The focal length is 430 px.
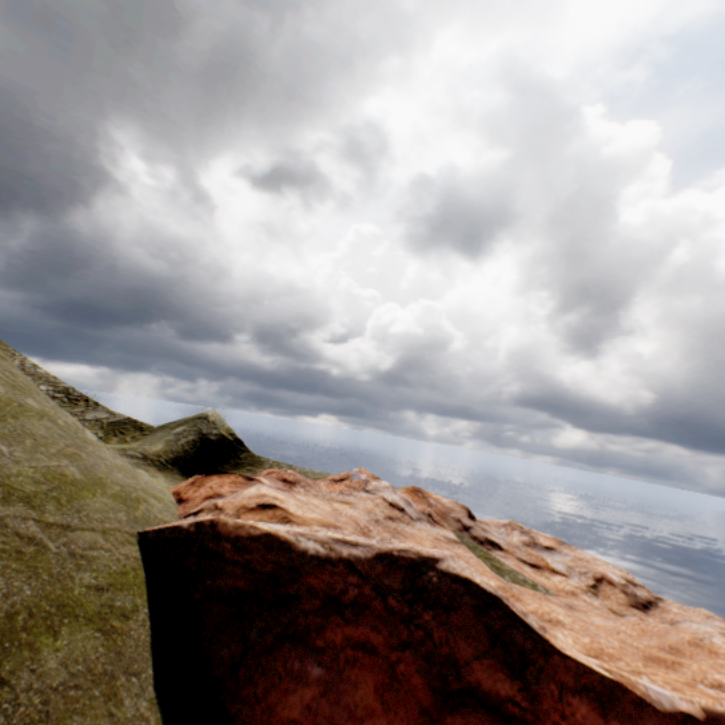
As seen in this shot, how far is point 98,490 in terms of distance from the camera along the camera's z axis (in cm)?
1337

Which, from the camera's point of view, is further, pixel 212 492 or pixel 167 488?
pixel 167 488

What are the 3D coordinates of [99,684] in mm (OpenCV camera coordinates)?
(-5812, 7144, 8990)

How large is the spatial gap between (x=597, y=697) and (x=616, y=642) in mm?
9382

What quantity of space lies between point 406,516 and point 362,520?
4.28 metres

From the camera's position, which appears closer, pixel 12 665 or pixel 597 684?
pixel 12 665

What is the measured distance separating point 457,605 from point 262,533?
20.3 ft

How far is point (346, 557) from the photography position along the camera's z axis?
13.2m

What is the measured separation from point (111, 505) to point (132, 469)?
14.1 feet

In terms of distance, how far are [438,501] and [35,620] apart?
84.2 ft

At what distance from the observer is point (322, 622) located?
1199 centimetres

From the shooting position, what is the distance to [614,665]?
1372cm

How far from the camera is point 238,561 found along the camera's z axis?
1242 cm

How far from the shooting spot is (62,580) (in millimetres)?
10084

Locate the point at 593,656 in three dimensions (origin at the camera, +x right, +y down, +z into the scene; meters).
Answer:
(7.57, 9.73, 13.89)

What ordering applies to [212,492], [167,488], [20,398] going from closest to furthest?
1. [20,398]
2. [212,492]
3. [167,488]

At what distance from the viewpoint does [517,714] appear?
11130 mm

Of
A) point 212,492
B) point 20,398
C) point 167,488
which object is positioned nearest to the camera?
point 20,398

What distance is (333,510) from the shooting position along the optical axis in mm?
19755

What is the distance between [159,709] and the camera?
9.54m

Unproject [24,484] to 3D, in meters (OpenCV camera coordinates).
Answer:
(-9.34, 3.42, 11.40)

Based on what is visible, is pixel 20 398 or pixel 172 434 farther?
pixel 172 434

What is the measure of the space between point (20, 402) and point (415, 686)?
50.3 ft
